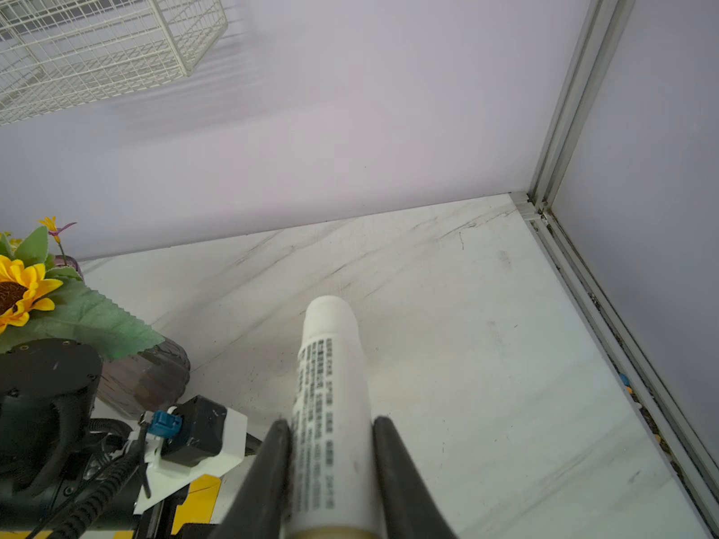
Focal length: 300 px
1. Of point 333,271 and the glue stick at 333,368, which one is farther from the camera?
The farther one is point 333,271.
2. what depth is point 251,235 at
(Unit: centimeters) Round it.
It's roughly 59 centimeters from the lens.
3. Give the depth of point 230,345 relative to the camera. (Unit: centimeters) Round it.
I'd estimate 45 centimeters.
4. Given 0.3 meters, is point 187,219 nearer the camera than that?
no
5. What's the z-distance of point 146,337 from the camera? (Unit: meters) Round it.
About 0.25 meters from the camera.
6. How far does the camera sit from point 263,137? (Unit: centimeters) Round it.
Looks like 47 centimeters.
